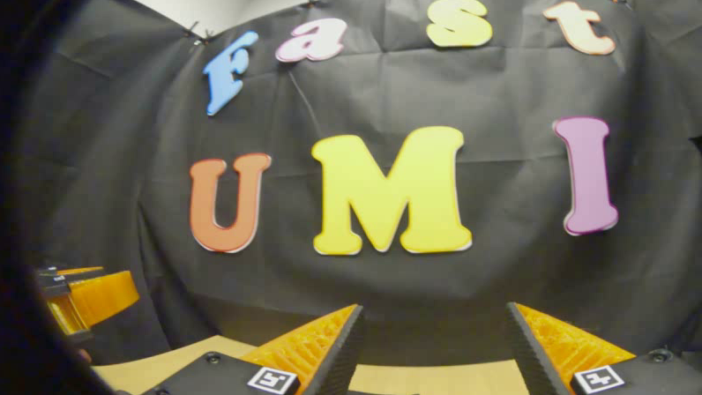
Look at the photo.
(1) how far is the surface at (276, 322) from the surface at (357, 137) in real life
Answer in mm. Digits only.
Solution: 639
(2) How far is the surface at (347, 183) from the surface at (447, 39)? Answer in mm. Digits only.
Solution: 559
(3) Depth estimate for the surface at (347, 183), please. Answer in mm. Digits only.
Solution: 701
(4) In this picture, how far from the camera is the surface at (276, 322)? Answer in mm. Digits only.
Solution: 754
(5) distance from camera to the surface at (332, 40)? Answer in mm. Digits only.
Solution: 781
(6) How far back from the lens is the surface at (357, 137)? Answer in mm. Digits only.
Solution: 714
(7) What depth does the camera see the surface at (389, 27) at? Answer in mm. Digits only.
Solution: 737
